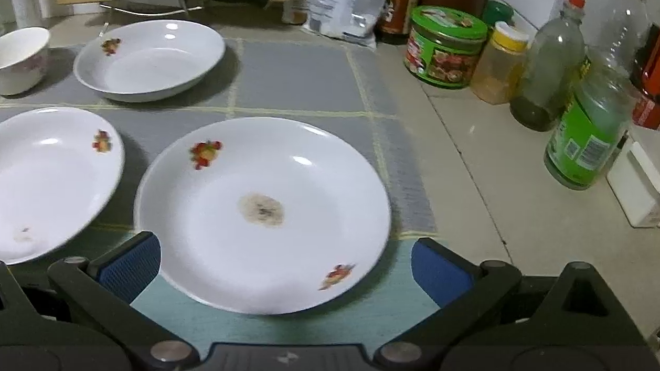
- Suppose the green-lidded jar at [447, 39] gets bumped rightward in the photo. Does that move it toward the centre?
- No
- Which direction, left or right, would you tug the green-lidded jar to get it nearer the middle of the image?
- Left
